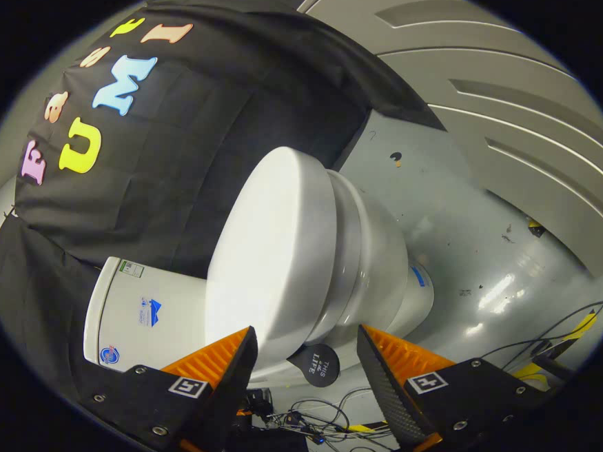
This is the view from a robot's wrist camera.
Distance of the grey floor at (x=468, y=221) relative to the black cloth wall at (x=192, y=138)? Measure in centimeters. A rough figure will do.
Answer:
About 109 centimeters.
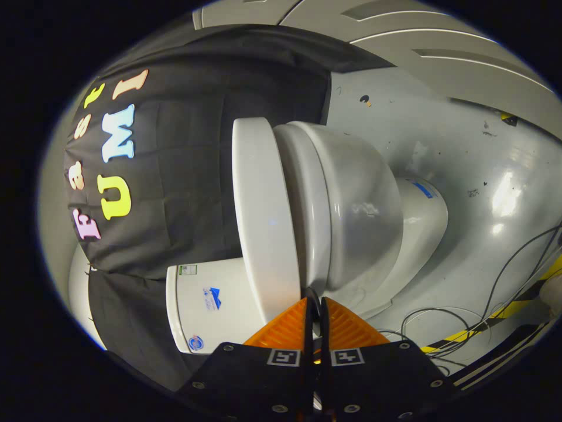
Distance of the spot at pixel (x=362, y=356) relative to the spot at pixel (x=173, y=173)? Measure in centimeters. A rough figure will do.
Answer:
About 115 centimeters.
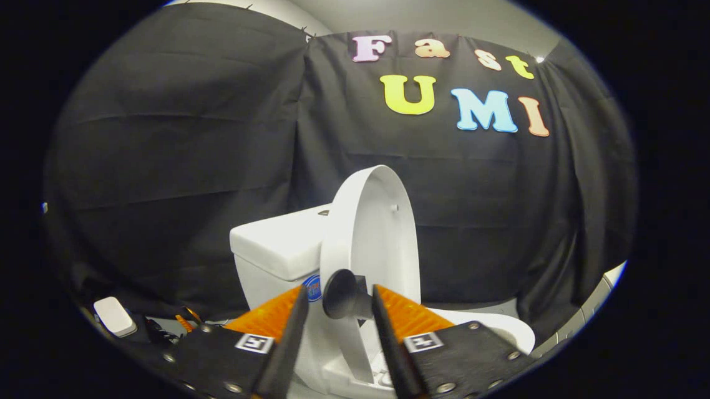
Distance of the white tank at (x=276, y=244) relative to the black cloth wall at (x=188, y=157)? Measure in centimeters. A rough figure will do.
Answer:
About 75 centimeters.
